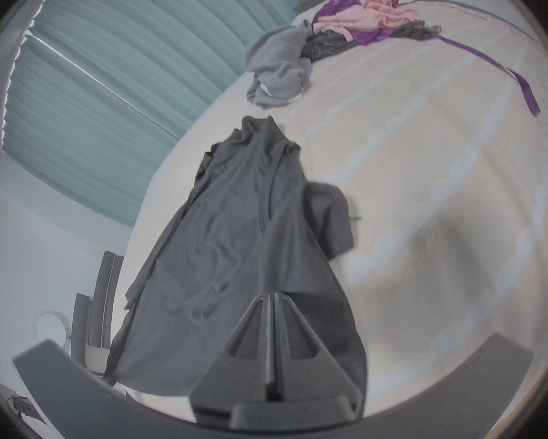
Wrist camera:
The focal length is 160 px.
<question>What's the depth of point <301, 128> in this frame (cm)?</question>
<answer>20.3 cm.</answer>
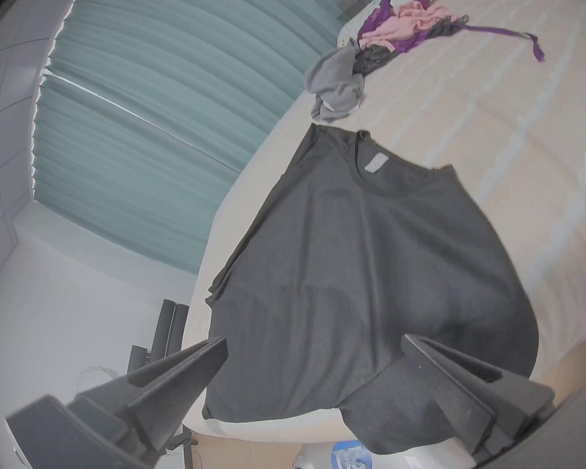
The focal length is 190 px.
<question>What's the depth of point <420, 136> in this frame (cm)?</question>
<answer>20.2 cm.</answer>
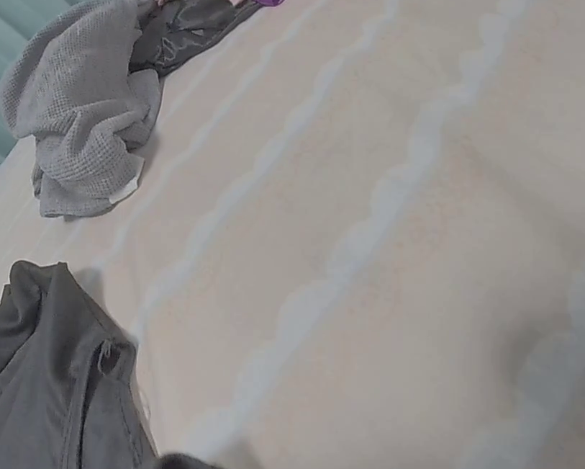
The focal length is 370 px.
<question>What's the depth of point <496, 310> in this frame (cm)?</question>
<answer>10.8 cm.</answer>
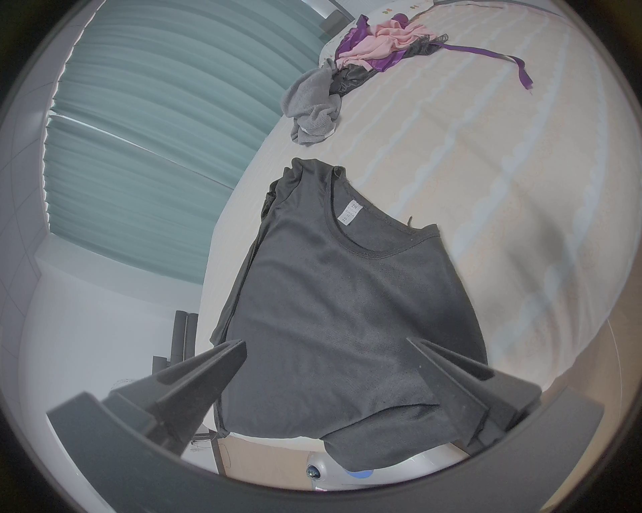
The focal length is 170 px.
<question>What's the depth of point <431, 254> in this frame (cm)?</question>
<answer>13.1 cm.</answer>
